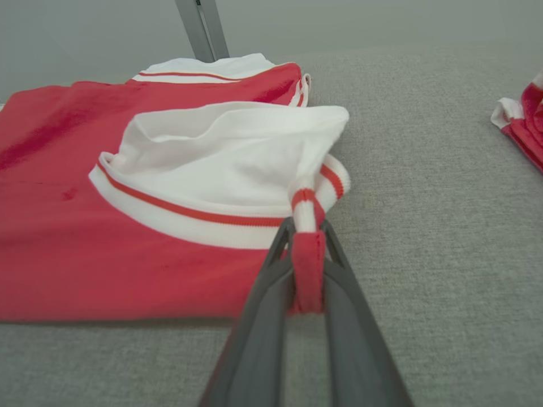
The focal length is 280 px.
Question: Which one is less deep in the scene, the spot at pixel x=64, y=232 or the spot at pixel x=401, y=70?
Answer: spot at pixel x=64, y=232

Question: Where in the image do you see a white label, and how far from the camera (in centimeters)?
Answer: Not visible.

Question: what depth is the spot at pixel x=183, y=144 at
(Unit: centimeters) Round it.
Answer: 16

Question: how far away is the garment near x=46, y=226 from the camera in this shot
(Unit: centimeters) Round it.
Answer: 15

